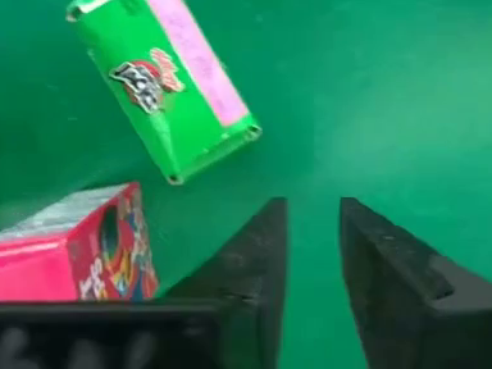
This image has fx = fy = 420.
in-hand camera vertical offset from the gripper axis to the green box located at x=164, y=68 - up by 3.0 centimeters
the green box located at x=164, y=68 lateral position vs fingertips - left by 5.0 centimeters
the green box located at x=164, y=68 forward separation from the jaw tips along the approach axis - 5.1 centimeters
